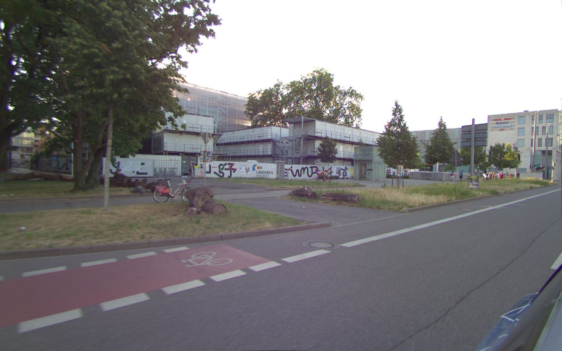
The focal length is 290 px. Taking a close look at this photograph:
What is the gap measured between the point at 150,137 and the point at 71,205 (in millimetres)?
37868

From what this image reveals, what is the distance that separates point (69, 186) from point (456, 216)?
65.9 feet

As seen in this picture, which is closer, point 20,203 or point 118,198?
point 20,203

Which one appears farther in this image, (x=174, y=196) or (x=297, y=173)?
(x=297, y=173)

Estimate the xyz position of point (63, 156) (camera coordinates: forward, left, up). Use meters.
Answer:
(42.61, 31.29, 2.29)

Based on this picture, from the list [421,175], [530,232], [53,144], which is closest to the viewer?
[530,232]

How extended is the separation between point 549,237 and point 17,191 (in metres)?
20.2

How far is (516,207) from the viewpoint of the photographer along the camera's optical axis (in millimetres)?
12728

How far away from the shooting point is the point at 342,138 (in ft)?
155

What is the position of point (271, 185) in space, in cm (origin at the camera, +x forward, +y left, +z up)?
(2042, 43, -93)

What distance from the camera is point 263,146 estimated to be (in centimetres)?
5650

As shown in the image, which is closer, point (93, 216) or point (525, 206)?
point (93, 216)

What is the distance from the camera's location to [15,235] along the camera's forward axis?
6.01 m

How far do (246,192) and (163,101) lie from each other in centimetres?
835

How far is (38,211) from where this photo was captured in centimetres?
902

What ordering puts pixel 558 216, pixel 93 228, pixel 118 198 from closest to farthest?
pixel 93 228 → pixel 558 216 → pixel 118 198

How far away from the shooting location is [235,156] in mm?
63138

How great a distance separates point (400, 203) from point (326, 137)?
1333 inches

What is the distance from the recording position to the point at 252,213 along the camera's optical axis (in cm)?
936

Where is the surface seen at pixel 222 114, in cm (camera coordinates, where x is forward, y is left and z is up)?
(7709, 1447, 1477)

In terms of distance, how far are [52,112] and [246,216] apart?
40.3 feet

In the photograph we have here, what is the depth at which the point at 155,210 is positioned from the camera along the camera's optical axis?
31.6 ft

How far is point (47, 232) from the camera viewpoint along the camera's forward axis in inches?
248
